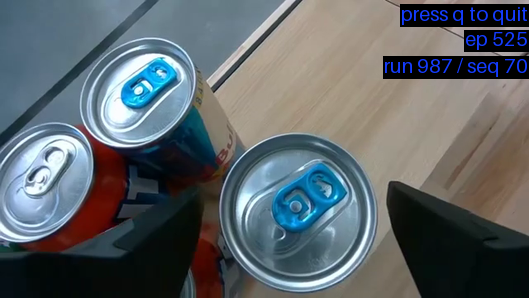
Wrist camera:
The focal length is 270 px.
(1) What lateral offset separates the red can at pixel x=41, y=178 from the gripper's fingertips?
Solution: 104 millimeters to the left
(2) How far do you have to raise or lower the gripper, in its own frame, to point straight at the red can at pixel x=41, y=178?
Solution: 7 millimeters up
